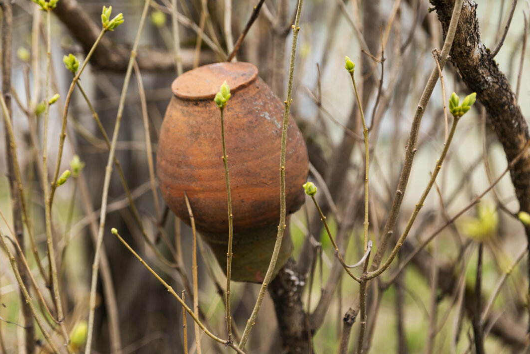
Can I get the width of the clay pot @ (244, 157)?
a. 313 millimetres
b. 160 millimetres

b.

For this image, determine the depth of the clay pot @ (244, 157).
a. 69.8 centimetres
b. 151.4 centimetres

a.

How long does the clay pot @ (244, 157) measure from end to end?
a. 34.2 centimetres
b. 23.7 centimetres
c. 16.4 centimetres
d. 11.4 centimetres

b.

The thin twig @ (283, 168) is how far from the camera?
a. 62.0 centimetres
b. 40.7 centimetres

a.

